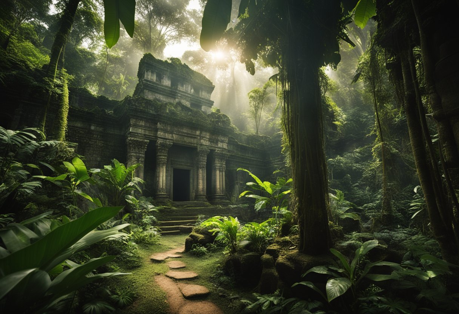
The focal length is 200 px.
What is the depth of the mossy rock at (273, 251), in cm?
298.0
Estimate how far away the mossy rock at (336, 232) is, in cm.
333.0
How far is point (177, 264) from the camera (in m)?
3.799
